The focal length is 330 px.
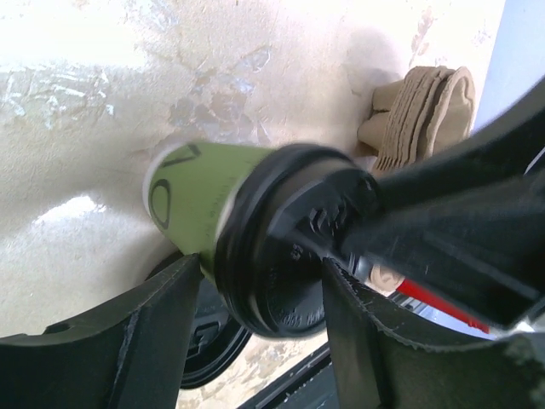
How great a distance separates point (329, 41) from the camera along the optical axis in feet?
0.919

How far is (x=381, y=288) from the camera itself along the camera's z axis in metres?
0.318

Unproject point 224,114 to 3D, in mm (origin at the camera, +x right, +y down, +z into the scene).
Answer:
(-37, -63, 227)

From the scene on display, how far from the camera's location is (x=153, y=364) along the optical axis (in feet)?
0.290

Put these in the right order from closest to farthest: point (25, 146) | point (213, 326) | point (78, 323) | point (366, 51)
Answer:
1. point (78, 323)
2. point (25, 146)
3. point (213, 326)
4. point (366, 51)

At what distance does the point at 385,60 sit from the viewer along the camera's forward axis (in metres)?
0.346

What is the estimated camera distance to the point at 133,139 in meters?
0.189

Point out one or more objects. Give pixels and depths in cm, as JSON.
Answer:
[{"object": "black lid", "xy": [289, 251], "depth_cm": 12.7}, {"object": "small green paper cup", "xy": [189, 194], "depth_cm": 15.7}]

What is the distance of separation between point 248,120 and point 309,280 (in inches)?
5.74

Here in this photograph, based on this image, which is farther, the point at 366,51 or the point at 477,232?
the point at 366,51

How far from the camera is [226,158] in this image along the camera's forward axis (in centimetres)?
15.9

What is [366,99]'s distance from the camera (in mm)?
343

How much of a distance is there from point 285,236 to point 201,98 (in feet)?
0.426

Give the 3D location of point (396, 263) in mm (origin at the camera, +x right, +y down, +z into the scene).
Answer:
(54, 26, 151)

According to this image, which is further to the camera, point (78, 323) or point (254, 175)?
point (254, 175)

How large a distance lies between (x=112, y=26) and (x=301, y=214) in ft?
0.451

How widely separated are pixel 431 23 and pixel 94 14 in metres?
0.381

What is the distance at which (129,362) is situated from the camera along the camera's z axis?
0.241 ft
